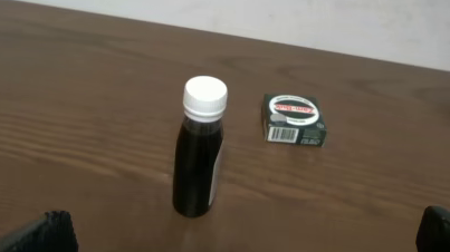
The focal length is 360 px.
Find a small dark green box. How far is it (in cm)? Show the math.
Location: (294, 123)
Endpoints: (262, 116), (324, 122)
Span in the image = sqrt((324 - 262)**2 + (122 - 116)**2) = 62 px
Actual span ~ 6.6 cm
Distance from the camera = focal length * actual span / span in the image = 360 * 6.6 / 62 = 38.3 cm
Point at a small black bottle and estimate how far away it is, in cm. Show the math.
Location: (199, 143)
Endpoints: (176, 143), (222, 150)
Span in the image = sqrt((222 - 176)**2 + (150 - 143)**2) = 47 px
Actual span ~ 3.3 cm
Distance from the camera = focal length * actual span / span in the image = 360 * 3.3 / 47 = 25.3 cm
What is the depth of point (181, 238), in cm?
27.7
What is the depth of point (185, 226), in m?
0.28
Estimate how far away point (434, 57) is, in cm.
60.5
